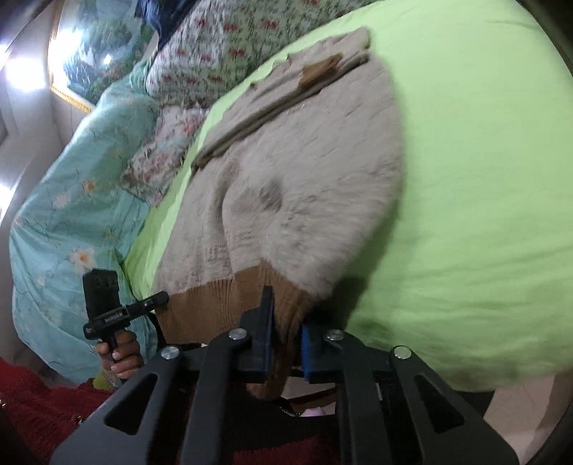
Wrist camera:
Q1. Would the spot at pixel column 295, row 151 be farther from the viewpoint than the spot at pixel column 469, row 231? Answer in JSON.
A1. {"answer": true}

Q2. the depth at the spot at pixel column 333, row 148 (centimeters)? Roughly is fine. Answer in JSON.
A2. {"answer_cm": 17}

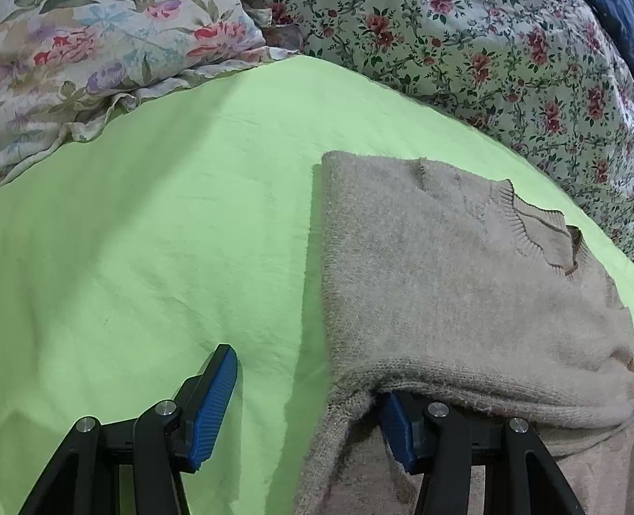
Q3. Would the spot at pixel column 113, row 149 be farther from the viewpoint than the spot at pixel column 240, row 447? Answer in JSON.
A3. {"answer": true}

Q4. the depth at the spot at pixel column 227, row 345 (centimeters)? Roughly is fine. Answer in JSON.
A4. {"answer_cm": 11}

